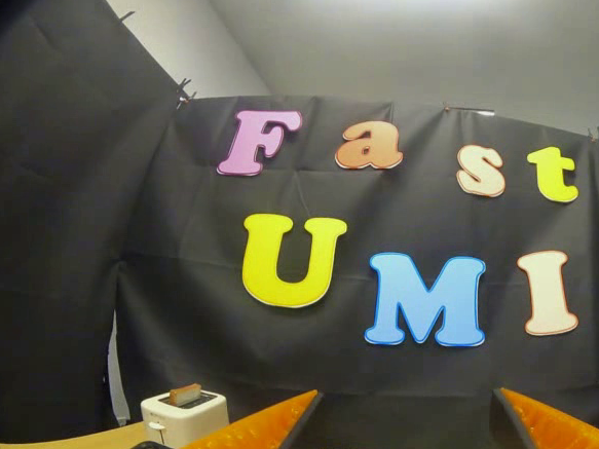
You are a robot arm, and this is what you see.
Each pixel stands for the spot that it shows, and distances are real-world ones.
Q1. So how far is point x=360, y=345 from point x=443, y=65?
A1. 2.328 meters.

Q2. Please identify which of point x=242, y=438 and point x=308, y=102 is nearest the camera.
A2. Point x=242, y=438.

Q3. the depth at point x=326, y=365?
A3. 0.831 meters.

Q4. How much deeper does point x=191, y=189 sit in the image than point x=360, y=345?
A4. 0.447 meters.

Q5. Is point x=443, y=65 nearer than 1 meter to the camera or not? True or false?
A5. False.

